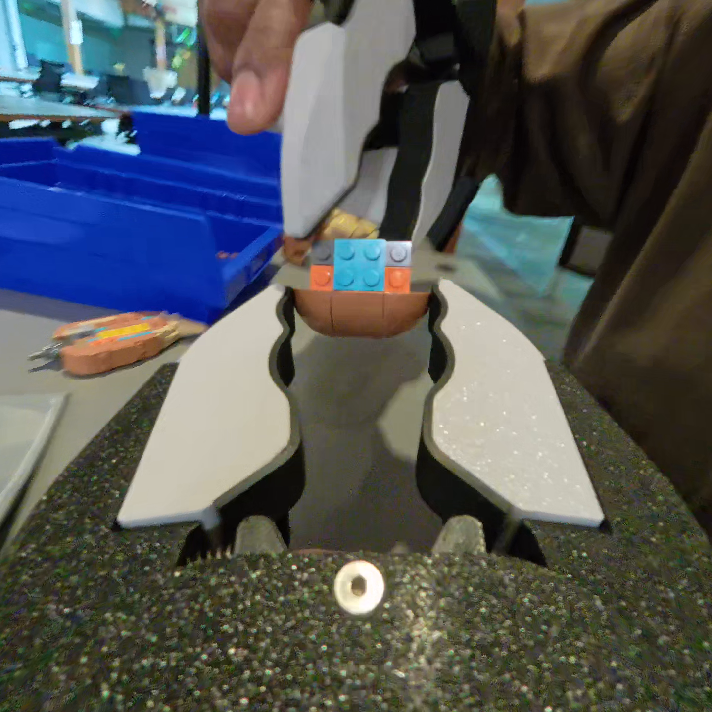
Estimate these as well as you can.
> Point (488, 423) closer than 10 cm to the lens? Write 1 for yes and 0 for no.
1
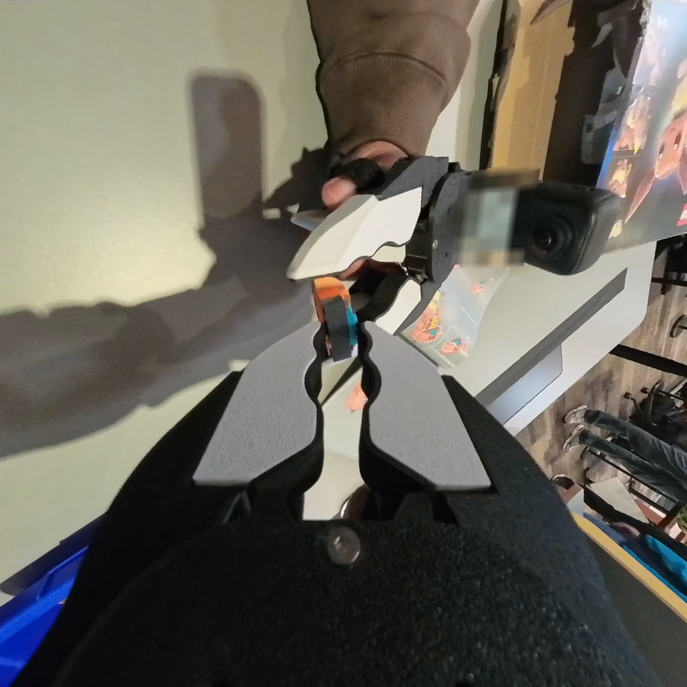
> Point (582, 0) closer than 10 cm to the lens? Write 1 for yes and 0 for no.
0
